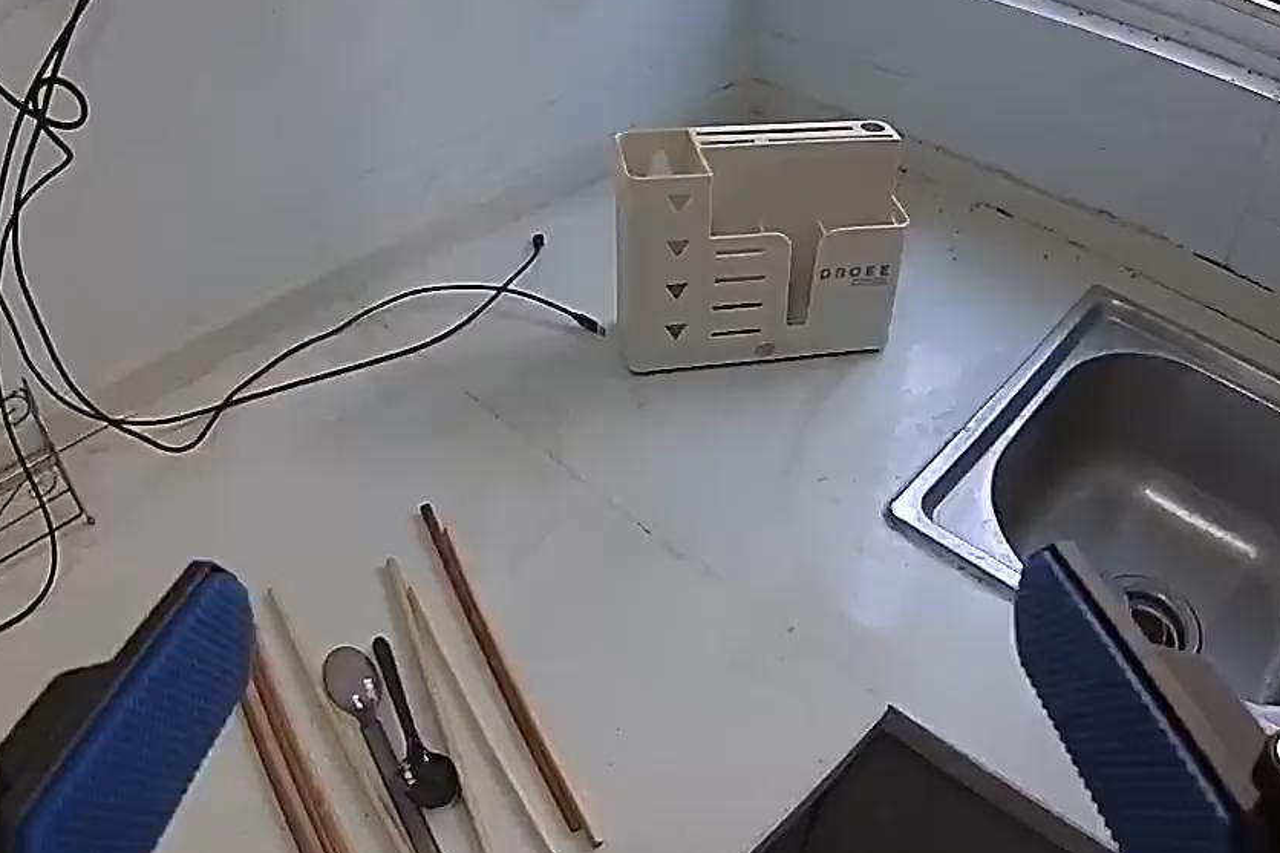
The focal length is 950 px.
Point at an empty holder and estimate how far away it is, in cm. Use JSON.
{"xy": [755, 245], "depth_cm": 65.9}
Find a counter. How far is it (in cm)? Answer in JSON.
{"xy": [731, 507], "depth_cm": 60.7}
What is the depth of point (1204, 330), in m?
0.76
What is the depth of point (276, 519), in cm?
59.4
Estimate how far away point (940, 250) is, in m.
0.86
